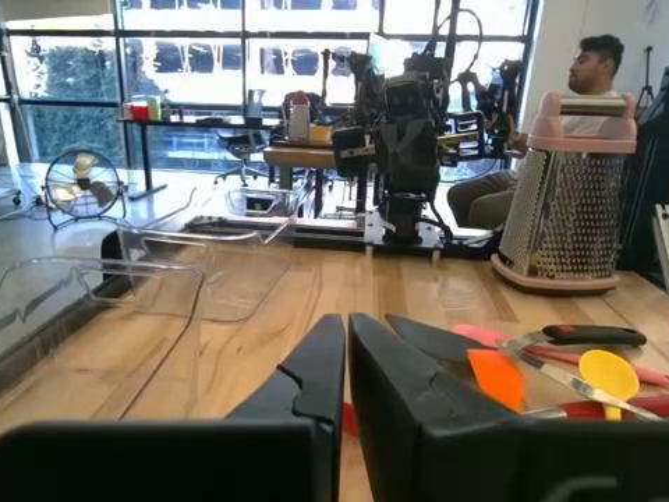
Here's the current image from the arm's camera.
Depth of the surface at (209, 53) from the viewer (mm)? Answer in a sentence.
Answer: The surface at (209, 53) lies at roughly 4137mm from the camera.
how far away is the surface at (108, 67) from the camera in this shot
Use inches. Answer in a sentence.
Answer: In this image, the depth of the surface at (108, 67) is roughly 166.3in.
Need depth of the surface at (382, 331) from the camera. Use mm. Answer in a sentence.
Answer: In camera coordinates, the surface at (382, 331) has a depth of 93mm.
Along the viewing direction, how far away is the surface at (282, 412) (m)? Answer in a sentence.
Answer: In this image, the depth of the surface at (282, 412) is roughly 0.060m.
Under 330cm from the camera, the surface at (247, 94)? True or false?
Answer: false
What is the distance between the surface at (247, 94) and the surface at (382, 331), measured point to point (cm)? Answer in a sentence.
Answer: The Euclidean distance from the surface at (247, 94) to the surface at (382, 331) measures 447.0cm.
